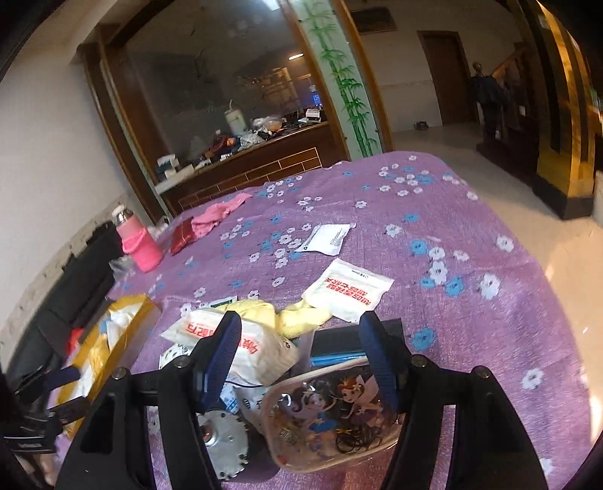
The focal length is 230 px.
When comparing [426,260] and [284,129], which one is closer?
[426,260]

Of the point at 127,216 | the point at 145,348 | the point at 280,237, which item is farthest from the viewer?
the point at 127,216

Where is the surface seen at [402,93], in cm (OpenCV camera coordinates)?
(180.8, -284.8, 309.7)

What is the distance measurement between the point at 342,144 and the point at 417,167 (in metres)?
0.718

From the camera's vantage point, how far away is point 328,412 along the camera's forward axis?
123 millimetres

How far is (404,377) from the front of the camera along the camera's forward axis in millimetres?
67

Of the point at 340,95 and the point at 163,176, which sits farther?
the point at 163,176

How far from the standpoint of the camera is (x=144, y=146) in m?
1.204

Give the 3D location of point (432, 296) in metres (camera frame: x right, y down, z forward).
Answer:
(0.133, 0.043, 0.205)

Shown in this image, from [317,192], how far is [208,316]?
0.386 meters

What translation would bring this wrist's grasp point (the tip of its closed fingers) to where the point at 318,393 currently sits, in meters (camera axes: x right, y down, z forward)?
(0.011, 0.056, 0.004)

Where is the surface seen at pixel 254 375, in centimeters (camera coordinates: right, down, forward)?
(-3.5, 9.2, 15.5)

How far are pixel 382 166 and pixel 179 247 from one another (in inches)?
21.46

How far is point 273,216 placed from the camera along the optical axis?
486 mm

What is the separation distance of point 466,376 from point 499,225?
0.899ft

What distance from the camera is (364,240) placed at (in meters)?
0.315

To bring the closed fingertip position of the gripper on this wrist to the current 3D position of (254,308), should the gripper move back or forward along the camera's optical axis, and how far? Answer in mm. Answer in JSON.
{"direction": "forward", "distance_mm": 93}

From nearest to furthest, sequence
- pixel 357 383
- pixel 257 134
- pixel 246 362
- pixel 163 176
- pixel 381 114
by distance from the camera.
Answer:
pixel 357 383
pixel 246 362
pixel 381 114
pixel 257 134
pixel 163 176

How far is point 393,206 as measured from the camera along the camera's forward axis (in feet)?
1.191

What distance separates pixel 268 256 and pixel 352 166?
35.0 cm

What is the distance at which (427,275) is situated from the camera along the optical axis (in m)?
0.227

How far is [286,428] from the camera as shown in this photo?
0.115 meters

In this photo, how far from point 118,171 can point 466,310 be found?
88.29 inches

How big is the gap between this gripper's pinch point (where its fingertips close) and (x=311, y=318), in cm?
10.6

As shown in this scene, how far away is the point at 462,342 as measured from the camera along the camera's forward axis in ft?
0.505

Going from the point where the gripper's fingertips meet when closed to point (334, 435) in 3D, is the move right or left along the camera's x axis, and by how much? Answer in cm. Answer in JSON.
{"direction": "right", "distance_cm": 2.0}

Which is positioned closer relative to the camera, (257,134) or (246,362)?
(246,362)
